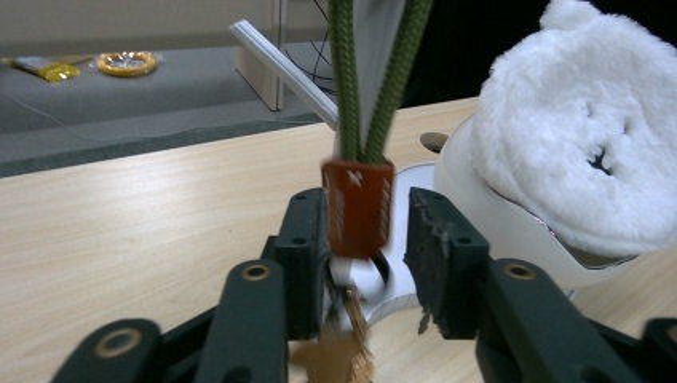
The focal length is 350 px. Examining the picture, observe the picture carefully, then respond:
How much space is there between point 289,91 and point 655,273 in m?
1.827

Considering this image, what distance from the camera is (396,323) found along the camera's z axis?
22.4cm

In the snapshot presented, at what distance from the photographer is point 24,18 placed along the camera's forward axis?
1.049 meters

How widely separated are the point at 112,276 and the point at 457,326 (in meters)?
0.227

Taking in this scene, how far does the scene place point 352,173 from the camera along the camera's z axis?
0.086 meters

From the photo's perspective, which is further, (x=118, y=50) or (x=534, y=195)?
(x=118, y=50)

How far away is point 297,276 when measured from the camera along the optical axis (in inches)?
2.79

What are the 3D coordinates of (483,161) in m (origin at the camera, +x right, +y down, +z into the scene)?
(0.078, -0.016, 0.187)

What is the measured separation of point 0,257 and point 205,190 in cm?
13.3

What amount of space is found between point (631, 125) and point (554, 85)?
0.204 feet

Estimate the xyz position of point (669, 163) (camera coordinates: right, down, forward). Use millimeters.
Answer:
(192, -16, 200)

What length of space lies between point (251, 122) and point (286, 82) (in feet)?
5.230

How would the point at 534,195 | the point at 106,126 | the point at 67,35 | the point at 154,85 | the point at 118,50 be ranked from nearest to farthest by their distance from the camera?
the point at 534,195
the point at 67,35
the point at 118,50
the point at 106,126
the point at 154,85

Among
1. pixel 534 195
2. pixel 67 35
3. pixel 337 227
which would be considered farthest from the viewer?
pixel 67 35

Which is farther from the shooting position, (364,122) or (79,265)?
(79,265)

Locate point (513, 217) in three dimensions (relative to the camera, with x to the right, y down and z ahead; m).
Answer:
(0.095, 0.014, 0.188)

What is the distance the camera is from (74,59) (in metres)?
1.814

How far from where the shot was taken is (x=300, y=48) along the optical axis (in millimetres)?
2193

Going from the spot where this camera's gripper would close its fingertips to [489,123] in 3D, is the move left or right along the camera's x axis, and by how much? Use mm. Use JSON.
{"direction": "right", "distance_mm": 70}

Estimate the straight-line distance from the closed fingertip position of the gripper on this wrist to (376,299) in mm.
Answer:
123

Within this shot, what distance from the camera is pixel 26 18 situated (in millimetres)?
1050

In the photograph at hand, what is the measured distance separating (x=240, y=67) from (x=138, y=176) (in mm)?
1893

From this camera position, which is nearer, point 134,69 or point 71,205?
point 71,205

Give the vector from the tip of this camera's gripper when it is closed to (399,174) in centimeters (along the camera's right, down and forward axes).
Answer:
(4.8, -2.3, 21.2)

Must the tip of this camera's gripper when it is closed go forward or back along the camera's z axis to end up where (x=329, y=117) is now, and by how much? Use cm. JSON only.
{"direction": "forward", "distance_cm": 2.1}

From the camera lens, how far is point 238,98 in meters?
1.810

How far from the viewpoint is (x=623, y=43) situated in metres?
0.189
